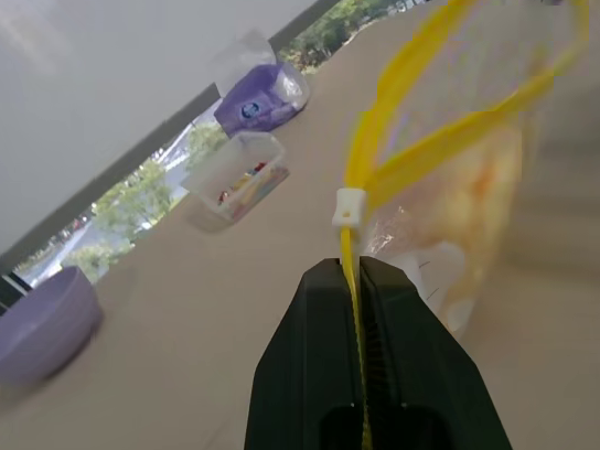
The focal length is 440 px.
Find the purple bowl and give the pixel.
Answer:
(25, 329)

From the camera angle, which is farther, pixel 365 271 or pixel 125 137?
pixel 125 137

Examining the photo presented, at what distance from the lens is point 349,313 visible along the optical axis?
72 mm

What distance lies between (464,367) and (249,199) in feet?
1.32

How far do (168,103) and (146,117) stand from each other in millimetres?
49

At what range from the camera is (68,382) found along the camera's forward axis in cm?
40.2

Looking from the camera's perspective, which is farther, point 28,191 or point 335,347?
point 28,191

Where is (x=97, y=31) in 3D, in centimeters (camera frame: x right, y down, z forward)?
(-34.4, -32.9, 74.8)

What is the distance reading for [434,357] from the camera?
2.56 inches

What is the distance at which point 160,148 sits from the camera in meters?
0.83

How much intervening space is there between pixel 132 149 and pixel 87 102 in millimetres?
108

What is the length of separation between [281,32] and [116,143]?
1.375 feet

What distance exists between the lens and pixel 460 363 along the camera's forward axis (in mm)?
65

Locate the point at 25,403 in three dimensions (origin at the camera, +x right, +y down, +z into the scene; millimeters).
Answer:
(-267, 174, 419)

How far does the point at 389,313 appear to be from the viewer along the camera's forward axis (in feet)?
0.23

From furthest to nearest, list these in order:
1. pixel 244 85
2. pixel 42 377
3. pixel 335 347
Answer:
pixel 244 85
pixel 42 377
pixel 335 347

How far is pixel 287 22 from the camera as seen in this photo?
0.93 metres

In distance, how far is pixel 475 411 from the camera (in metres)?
0.06
